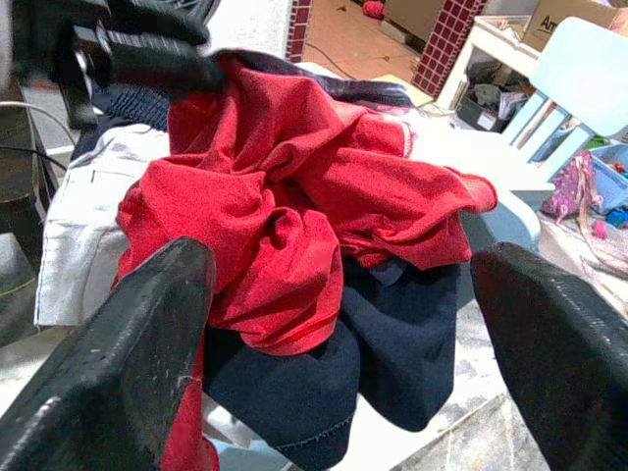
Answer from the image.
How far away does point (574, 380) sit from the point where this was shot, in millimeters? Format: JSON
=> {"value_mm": 64}
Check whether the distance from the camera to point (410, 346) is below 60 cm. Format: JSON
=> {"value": true}
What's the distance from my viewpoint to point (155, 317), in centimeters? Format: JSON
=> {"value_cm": 6.7}
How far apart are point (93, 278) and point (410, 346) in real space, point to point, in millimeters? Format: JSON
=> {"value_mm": 211}
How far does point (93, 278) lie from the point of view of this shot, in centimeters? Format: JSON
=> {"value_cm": 26.1}
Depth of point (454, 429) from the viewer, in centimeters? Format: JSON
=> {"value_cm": 90.2}
